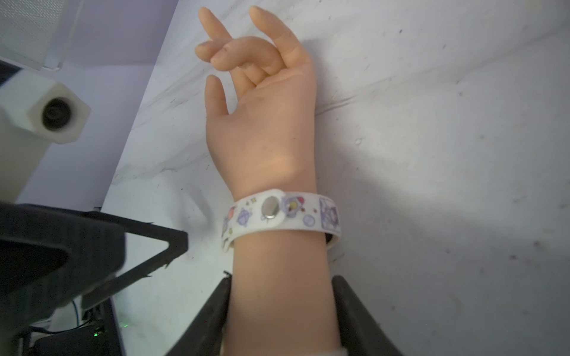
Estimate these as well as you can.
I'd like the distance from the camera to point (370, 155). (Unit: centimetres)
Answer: 11.5 centimetres
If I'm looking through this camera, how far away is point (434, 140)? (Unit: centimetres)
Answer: 9.8 centimetres
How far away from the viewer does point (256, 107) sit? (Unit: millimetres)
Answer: 120 millimetres
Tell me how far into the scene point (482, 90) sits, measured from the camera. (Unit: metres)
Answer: 0.091 metres
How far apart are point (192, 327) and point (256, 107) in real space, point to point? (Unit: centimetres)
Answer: 10.1 centimetres
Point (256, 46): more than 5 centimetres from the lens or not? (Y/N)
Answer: Y
